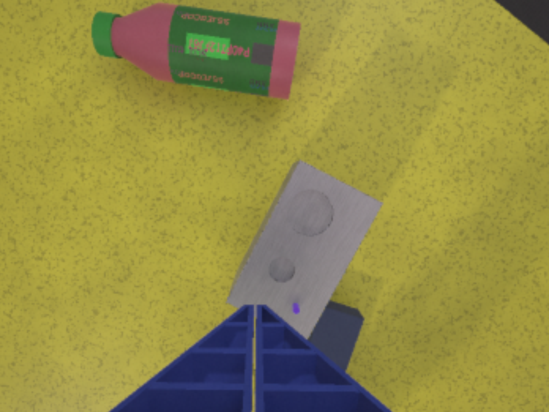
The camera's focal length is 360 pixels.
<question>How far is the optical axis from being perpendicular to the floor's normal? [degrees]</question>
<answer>85 degrees.</answer>
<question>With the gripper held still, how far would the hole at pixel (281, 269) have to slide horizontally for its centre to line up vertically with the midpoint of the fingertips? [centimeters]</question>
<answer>2 cm.</answer>
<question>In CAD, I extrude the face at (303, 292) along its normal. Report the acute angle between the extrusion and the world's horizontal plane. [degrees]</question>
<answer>90 degrees.</answer>
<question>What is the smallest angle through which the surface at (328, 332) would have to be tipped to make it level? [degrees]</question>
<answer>0 degrees.</answer>
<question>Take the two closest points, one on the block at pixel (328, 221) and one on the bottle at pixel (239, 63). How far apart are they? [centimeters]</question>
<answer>5 cm.</answer>
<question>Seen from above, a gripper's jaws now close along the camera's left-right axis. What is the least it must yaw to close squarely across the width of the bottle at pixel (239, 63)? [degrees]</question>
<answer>77 degrees.</answer>
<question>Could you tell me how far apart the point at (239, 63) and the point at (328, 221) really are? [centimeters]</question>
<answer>12 cm.</answer>
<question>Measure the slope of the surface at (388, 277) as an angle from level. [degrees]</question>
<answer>0 degrees.</answer>
